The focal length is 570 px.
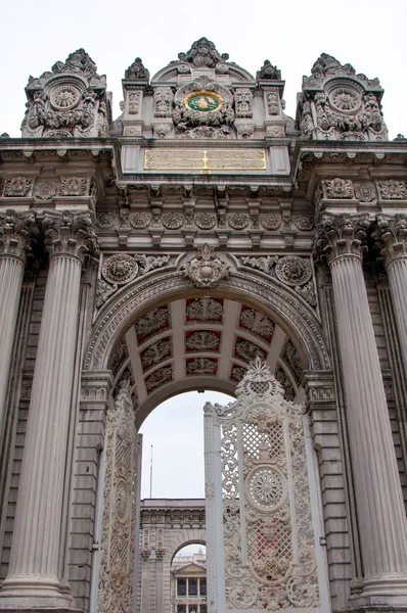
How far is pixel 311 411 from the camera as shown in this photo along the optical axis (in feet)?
39.9

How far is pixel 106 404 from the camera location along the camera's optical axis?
12.1 m

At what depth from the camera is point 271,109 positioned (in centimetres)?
1625

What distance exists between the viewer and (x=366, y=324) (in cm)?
1173

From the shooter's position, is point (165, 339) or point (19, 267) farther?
point (165, 339)

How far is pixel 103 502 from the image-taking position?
11.7 m

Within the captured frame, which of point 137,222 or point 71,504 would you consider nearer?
point 71,504

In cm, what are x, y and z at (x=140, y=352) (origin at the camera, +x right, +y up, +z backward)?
(-175, -129, -1591)

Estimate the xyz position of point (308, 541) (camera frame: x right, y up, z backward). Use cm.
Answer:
(209, -469, -1139)

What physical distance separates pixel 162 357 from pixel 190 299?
9.21ft

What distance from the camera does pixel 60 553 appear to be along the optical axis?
33.8 feet

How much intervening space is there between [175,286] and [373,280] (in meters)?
4.64

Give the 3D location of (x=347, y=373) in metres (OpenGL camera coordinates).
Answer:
(2.88, -1.34, -11.45)

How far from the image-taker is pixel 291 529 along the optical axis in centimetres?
1155

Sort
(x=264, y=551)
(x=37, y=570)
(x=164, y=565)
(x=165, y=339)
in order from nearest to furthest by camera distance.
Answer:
1. (x=37, y=570)
2. (x=264, y=551)
3. (x=165, y=339)
4. (x=164, y=565)

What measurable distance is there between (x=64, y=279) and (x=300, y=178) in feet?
19.8

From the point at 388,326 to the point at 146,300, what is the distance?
547 cm

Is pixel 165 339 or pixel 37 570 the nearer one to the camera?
pixel 37 570

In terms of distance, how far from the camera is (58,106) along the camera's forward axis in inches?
581

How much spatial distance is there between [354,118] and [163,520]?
2611cm

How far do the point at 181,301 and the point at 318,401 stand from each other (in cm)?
461

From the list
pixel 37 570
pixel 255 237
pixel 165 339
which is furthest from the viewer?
pixel 165 339

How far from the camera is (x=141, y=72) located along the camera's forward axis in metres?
17.0
